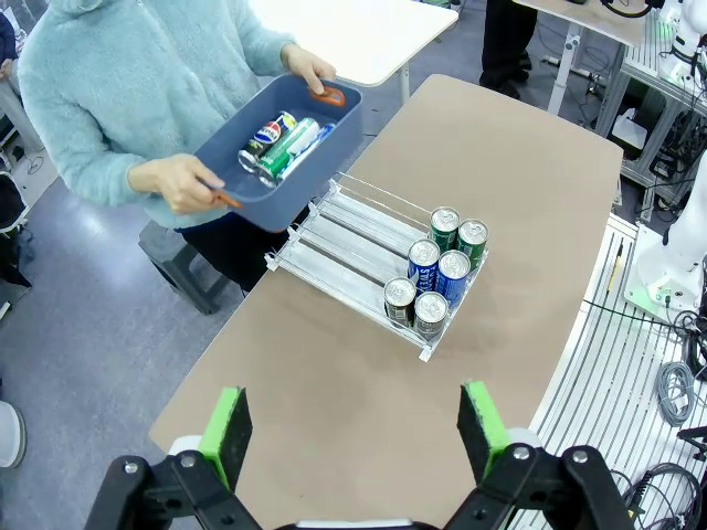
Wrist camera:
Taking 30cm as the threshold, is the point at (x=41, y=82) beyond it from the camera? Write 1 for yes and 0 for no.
1
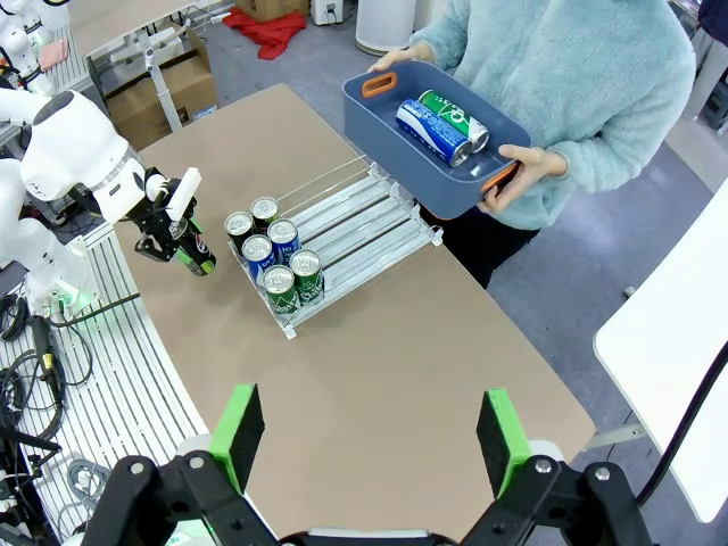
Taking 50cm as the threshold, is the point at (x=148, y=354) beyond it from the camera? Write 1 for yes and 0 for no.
1
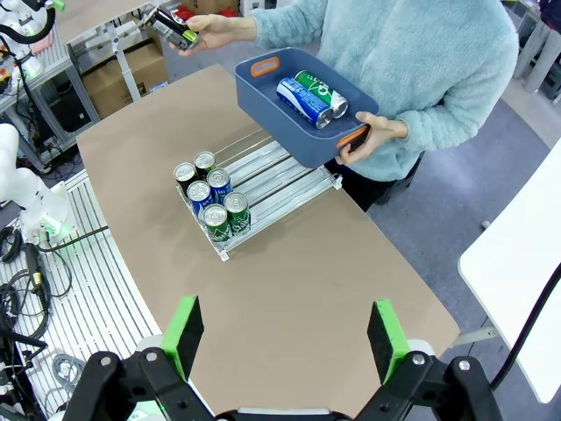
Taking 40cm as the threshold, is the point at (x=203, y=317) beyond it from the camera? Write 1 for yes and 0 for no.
1
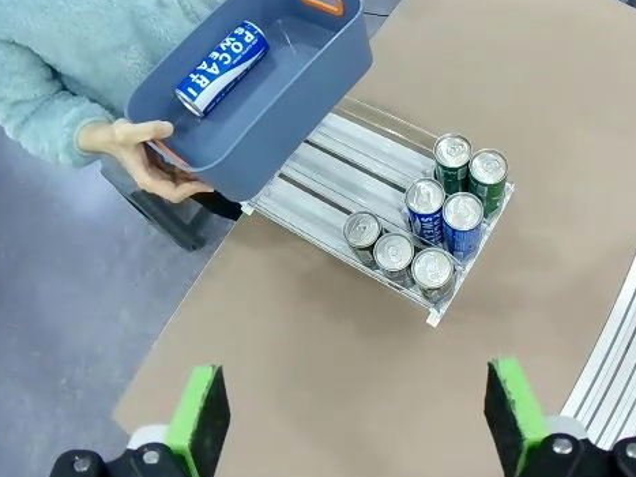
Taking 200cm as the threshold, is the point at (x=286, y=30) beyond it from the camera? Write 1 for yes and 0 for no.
0
